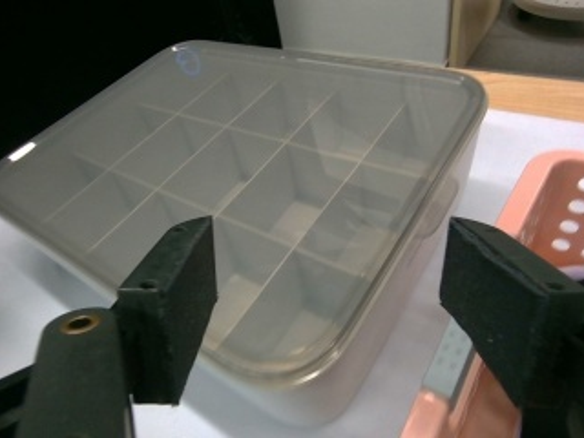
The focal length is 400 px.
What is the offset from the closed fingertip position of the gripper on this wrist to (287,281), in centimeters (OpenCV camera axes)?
(-1.2, 2.5, 9.9)

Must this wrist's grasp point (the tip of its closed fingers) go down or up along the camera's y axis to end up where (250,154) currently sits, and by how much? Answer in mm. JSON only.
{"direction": "up", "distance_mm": 55}

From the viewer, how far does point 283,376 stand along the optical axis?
15.3cm

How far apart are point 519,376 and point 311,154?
0.719ft

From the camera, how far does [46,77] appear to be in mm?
962

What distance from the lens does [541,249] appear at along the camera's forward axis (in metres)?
0.24

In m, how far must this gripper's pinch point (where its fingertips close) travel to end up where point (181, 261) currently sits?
0.05

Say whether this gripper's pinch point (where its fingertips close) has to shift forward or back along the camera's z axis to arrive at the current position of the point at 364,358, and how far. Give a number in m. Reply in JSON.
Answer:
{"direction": "forward", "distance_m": 0.080}

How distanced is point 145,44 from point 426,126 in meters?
1.13

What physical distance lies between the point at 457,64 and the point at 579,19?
50.0 centimetres

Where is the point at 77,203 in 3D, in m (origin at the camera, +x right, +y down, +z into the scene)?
(-0.147, -0.011, 0.271)

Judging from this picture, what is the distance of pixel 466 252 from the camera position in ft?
0.29

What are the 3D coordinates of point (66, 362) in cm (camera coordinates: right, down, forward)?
(-3.3, 2.1, 5.7)

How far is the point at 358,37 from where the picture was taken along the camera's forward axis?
147.1 centimetres

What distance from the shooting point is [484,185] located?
30.2 centimetres

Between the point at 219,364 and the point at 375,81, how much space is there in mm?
236

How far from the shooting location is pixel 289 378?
0.15 meters

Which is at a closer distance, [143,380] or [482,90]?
[143,380]

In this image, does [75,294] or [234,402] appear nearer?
[234,402]

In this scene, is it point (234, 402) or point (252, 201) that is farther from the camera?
point (252, 201)

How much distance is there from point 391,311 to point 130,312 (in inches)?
6.58

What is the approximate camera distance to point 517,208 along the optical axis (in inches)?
7.06

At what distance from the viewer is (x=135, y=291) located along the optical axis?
0.222ft

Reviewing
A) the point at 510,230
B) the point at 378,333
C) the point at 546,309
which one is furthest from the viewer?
the point at 378,333

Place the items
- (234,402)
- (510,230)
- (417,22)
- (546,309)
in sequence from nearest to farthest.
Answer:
(546,309) → (510,230) → (234,402) → (417,22)

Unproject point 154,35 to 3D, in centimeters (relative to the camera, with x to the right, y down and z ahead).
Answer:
(-40.9, -54.5, 117.5)

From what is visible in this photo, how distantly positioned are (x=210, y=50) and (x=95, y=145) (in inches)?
5.71
